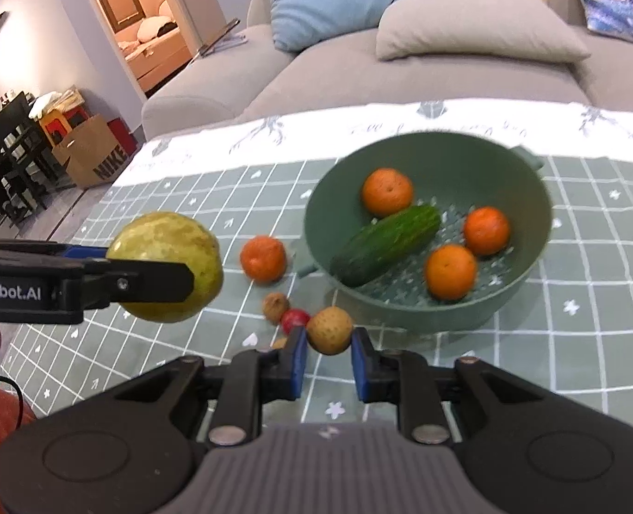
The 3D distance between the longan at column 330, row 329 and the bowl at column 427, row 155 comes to 24 cm.
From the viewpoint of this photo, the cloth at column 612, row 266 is 24 cm away.
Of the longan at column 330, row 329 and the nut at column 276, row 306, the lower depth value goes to the longan.
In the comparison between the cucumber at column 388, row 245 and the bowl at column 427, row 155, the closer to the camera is the cucumber.
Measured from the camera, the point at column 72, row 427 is 5 cm away.
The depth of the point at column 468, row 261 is 26 cm.
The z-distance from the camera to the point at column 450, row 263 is 26 cm.
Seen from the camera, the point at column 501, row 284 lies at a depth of 27 cm.
